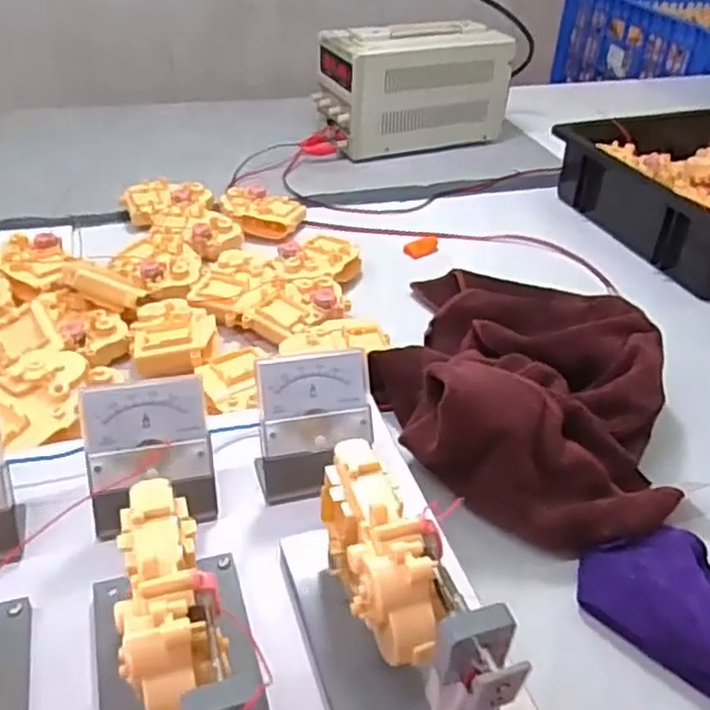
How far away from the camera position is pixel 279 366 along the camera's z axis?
0.392 m

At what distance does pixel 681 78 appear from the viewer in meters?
1.585

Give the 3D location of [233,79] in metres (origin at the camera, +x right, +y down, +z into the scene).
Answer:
(-0.419, -0.951, 2.435)

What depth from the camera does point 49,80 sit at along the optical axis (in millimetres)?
2000

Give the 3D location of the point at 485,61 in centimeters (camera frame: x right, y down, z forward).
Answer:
(18.4, -41.4, 99.7)

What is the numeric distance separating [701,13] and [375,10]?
3.251 feet

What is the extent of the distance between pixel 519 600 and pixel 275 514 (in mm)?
167

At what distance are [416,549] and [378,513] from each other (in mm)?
23

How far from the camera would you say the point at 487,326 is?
0.633m

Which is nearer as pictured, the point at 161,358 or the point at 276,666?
the point at 276,666

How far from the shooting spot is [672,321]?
0.722m

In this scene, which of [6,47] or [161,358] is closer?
[161,358]

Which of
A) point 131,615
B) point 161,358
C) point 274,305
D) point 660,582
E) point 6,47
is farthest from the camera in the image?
point 6,47

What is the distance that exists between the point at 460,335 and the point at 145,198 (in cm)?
39.7

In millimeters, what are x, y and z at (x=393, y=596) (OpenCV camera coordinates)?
(15, 96, 279)

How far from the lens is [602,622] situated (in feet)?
1.421

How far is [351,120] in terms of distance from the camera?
3.150 ft

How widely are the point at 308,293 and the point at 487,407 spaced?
10.25 inches

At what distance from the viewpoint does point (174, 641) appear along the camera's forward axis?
0.830 feet

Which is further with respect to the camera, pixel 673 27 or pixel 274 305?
pixel 673 27

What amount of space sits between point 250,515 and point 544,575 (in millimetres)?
197

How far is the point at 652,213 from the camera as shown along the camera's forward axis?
805 mm

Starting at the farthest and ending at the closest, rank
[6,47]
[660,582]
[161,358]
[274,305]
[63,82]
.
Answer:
[63,82] > [6,47] > [274,305] > [161,358] > [660,582]
